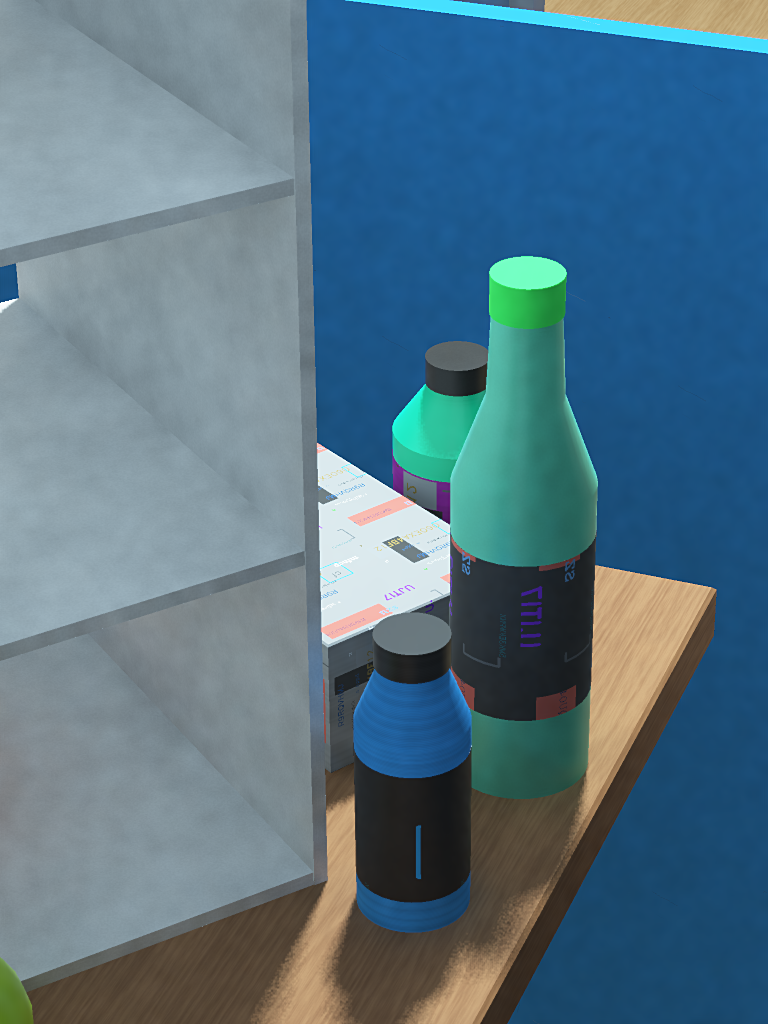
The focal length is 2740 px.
[INFO] estimated depth of the bottle at (412, 780): 105 centimeters.
[INFO] 3D dist the spot at (4, 823) to the bottle at (412, 780): 19 centimeters.
[INFO] measured depth of the spot at (363, 741): 105 centimeters.
[INFO] the spot at (583, 60) vs the spot at (79, 547) farther: The spot at (583, 60).
[INFO] the spot at (4, 823) depth value: 114 centimeters.
[INFO] distance from the spot at (151, 483) to the spot at (76, 134): 15 centimeters.
